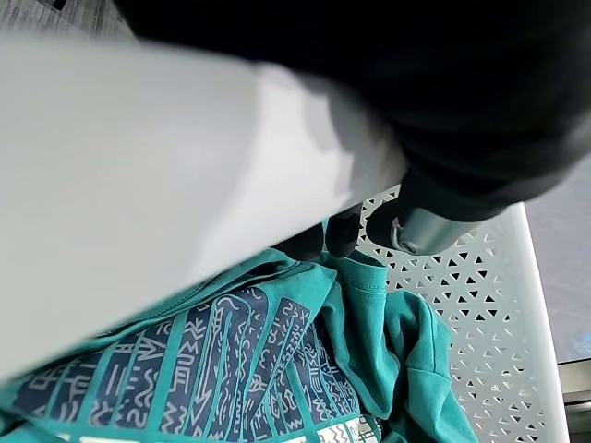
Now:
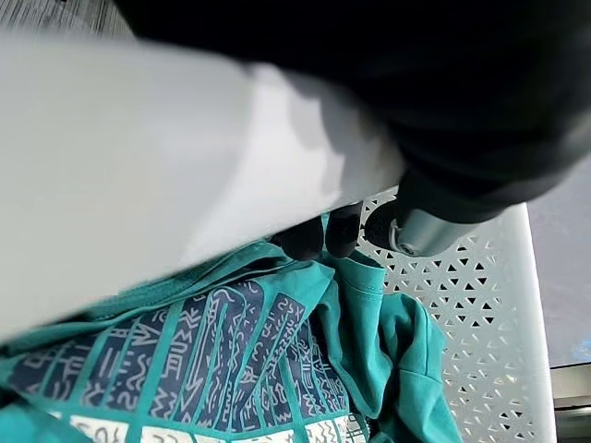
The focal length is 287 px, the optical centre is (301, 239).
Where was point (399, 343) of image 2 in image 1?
[405, 341]
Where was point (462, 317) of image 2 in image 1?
[465, 312]
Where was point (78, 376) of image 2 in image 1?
[85, 395]
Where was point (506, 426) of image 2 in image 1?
[516, 418]
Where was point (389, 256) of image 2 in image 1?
[388, 254]
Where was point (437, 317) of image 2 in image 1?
[440, 312]
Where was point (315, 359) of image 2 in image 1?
[322, 363]
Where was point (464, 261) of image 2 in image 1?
[464, 255]
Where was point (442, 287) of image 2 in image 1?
[444, 282]
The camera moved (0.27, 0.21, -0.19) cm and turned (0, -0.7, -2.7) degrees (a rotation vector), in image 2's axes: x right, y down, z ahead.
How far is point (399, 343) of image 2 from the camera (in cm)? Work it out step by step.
Same point in image 1: (405, 341)
Lens distortion: small
Corrected for the turn = (405, 341) rotated by (0, 0.7, 2.7) degrees = (404, 346)
Shift in x = 404 - 399 = 5 px, too small to triangulate
Depth by eye ≈ 19.9 cm
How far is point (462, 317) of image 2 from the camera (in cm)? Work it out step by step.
Same point in image 1: (465, 312)
Lens distortion: small
Corrected for the turn = (465, 312) rotated by (0, 0.7, 2.7) degrees = (466, 320)
Shift in x = 466 - 462 = 4 px, too small to triangulate
Depth by eye ≈ 24.1 cm
